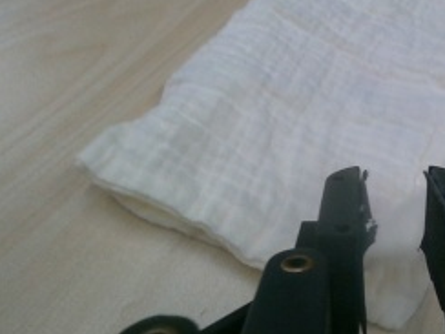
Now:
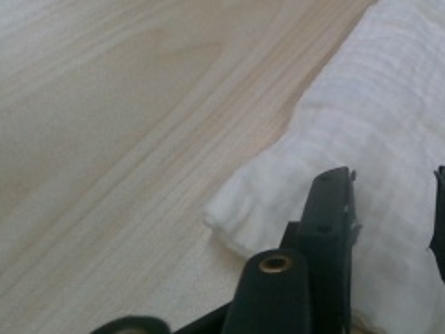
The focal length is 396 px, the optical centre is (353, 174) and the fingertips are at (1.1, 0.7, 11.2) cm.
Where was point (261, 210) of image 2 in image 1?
[121, 154]
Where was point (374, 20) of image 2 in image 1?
[236, 20]
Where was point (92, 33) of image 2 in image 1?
out of view
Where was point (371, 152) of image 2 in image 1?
[219, 112]
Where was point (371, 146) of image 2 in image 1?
[219, 108]
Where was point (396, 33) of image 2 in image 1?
[252, 28]
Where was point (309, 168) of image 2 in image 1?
[164, 123]
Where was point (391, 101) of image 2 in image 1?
[238, 75]
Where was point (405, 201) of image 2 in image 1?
[249, 147]
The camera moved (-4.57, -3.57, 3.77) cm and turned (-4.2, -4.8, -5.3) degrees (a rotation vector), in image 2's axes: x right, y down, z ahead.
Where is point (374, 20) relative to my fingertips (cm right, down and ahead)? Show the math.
Match in image 1: (236, 20)
Lens distortion: small
With the camera's turn undone = (236, 20) rotated by (4.2, 4.8, 5.3) degrees = (284, -20)
Shift in x = 284 - 374 = -90 px
Pixels from centre = 284 - 353 = -69 px
Depth = (focal length * move right - pixels from centre * move ahead) / shift = (396 * (-4.57) - (-69) * 3.77) / (-90) = (-1809.72 - (-260.13)) / (-90) = -1549.59 / (-90) = 17.2 cm
Right of the camera = (x - centre x) * depth / focal length = (374 - 353) * 17.2 / 396 = 0.9 cm
Down from the camera = (y - centre y) * depth / focal length = (20 - 174) * 17.2 / 396 = -6.7 cm
Offset = (right, down, depth) - fingertips = (0.9, -6.7, 17.2) - (1.1, 0.7, 11.2) = (-0.2, -7.4, 6.0) cm
If I closed now, would that point be between the fingertips? no
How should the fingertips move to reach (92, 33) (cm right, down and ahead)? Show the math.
Match in image 1: out of view, so can't triangulate
Estimated depth ≈ 14.6 cm
Right of the camera ≈ -9.8 cm
Down from the camera ≈ -5.2 cm
Offset = (right, down, depth) - fingertips = (-9.8, -5.2, 14.6) - (1.1, 0.7, 11.2) = (-10.9, -5.9, 3.4) cm
If I closed now, would that point be between the fingertips? no
